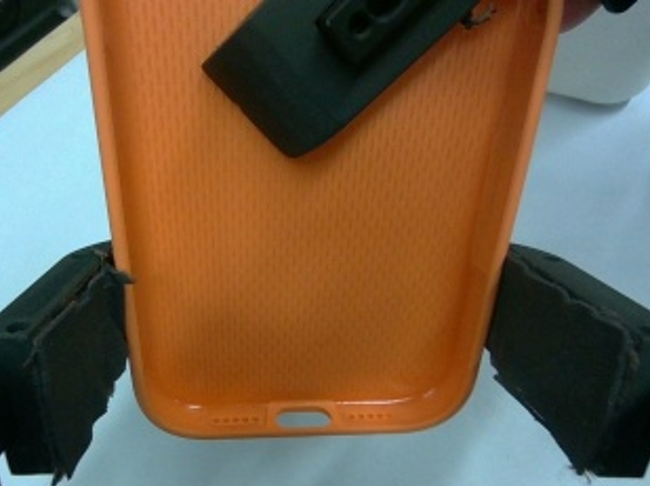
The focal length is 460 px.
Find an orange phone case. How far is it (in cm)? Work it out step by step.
Location: (312, 261)
Edge pixels: (112, 218), (512, 218)
Size in the image = 512 - 112 = 400 px
Actual size ≈ 6.8 cm
Depth = focal length × actual size / size in the image = 460 × 6.8 / 400 = 7.8 cm
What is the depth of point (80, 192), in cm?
28.5
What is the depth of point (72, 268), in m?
0.076
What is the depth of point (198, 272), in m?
0.087
